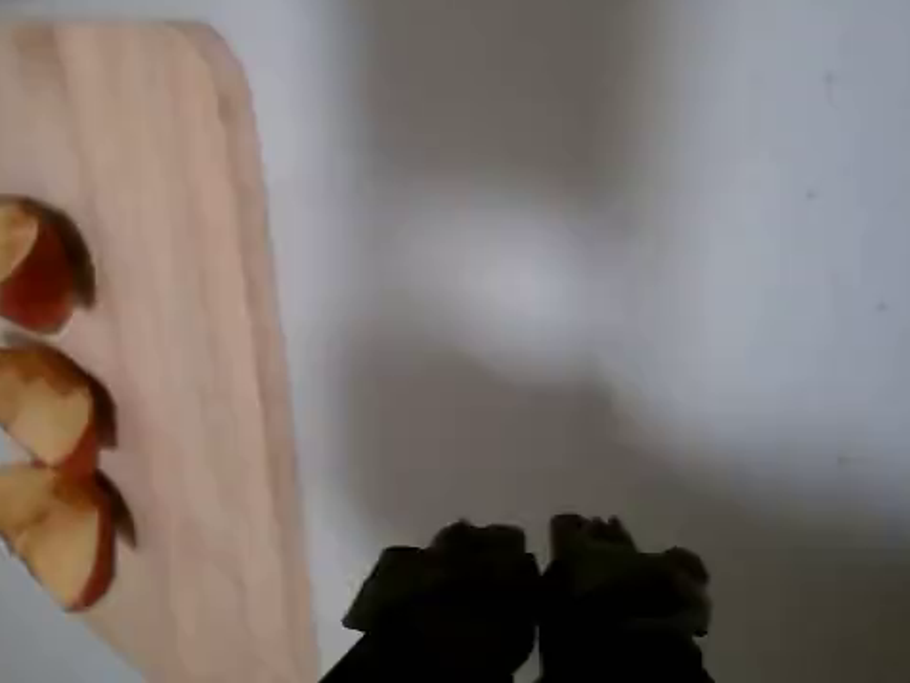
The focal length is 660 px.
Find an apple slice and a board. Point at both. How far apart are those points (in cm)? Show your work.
Apple slice: at (50, 515), depth ≈ 15.9 cm
Board: at (119, 123), depth ≈ 12.4 cm
Difference in the image plane ≈ 9.1 cm
Depth difference = 15.9 - 12.4 = 3.5 cm
Straight-line distance = √(difference in the image plane² + depth difference²) = √(9.1² + 3.5²) = 9.7 cm
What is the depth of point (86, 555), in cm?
15.9
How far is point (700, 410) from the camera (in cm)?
7.9
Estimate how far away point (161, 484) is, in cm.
16.2
